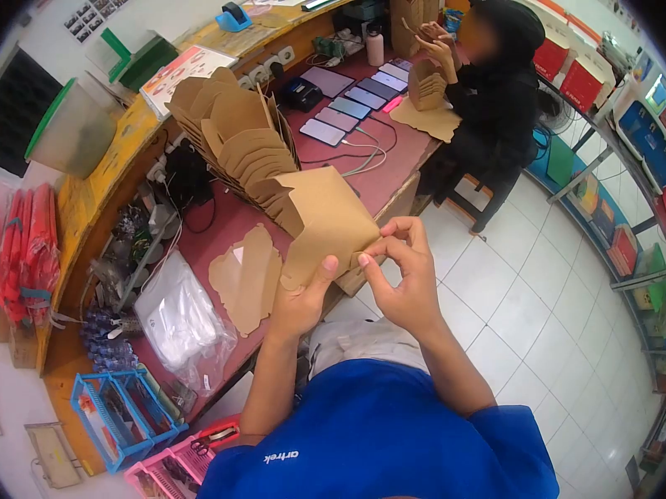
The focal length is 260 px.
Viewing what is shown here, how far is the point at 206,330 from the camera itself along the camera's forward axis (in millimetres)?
678

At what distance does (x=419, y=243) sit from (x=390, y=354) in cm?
27.6

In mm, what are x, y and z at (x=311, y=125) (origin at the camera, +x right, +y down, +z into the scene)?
(-74, -451, 845)

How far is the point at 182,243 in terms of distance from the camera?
80.0 centimetres

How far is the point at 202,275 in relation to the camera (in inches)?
29.79

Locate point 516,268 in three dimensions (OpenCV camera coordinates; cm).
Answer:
(113.4, 10.2, 128.5)

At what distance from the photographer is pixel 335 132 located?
0.821 m

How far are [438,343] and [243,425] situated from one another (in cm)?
33.1

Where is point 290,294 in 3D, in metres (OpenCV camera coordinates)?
(-0.047, 0.051, 0.280)

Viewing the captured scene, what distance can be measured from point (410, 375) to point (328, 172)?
339 mm

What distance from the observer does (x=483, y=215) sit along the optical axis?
1226mm

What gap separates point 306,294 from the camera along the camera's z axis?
0.276m

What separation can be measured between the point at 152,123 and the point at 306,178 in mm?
450

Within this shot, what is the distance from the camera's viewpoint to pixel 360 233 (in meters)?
0.294

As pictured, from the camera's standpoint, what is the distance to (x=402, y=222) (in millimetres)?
293

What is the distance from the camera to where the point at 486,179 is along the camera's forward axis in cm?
93.7

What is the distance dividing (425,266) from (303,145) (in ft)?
2.355

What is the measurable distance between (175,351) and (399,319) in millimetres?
767
